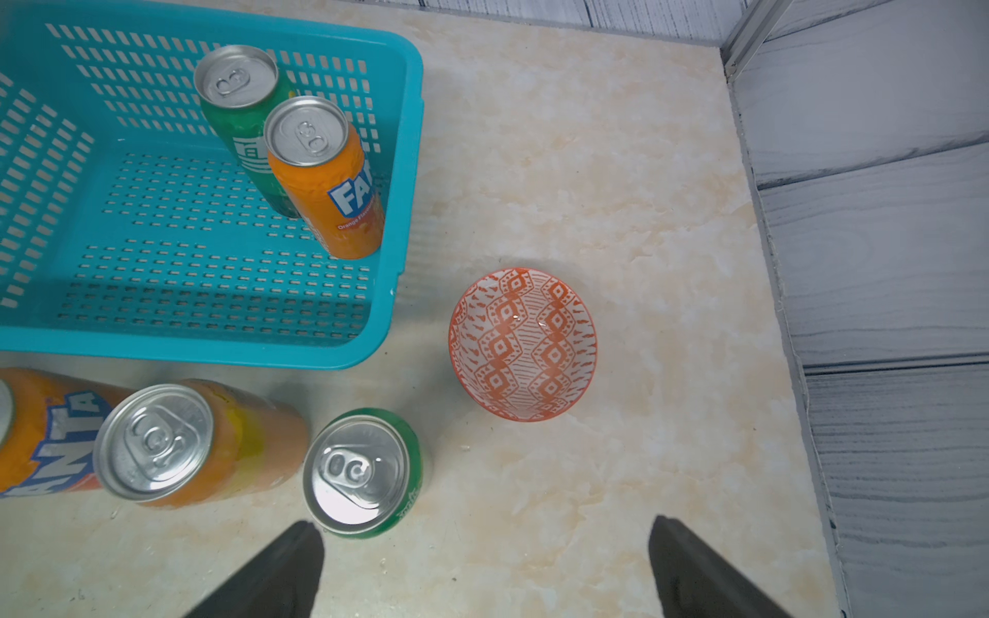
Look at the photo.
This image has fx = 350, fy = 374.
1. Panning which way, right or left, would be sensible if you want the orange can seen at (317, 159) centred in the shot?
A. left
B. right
A. left
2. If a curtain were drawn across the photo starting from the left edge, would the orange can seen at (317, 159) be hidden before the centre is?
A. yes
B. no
A. yes
